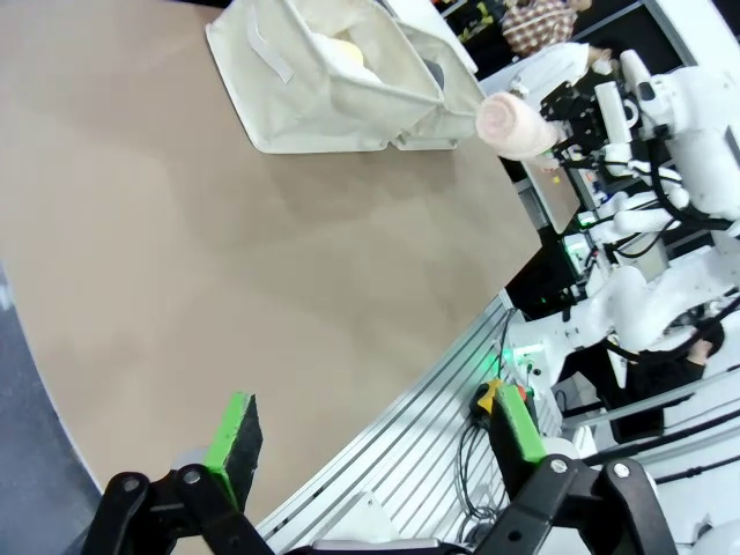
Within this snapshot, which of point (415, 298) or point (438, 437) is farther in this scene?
point (438, 437)

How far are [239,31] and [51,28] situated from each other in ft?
0.762

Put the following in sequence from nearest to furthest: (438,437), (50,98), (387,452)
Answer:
1. (50,98)
2. (387,452)
3. (438,437)

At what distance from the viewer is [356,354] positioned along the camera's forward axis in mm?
455

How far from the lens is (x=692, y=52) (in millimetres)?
2597

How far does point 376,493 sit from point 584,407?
261.4 centimetres

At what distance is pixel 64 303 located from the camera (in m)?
0.253

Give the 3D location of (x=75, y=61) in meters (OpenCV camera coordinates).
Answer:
(-0.296, -0.226, 0.306)

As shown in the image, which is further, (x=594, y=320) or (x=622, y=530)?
(x=594, y=320)

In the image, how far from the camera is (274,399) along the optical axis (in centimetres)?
36.1

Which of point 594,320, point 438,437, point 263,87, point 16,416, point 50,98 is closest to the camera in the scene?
point 16,416

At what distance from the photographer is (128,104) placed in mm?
345

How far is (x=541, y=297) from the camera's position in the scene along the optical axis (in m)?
2.059

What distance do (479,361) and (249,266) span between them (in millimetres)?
688

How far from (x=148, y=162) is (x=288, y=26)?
0.678ft

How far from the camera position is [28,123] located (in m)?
0.259

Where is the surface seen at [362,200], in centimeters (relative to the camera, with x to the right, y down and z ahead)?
(-0.8, -11.6, 56.8)

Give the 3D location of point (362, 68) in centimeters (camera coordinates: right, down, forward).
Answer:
(-0.9, -34.7, 61.3)

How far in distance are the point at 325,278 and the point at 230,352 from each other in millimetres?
153

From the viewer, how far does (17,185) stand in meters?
0.243

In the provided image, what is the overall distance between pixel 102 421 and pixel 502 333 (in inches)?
39.17

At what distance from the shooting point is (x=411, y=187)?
683 millimetres
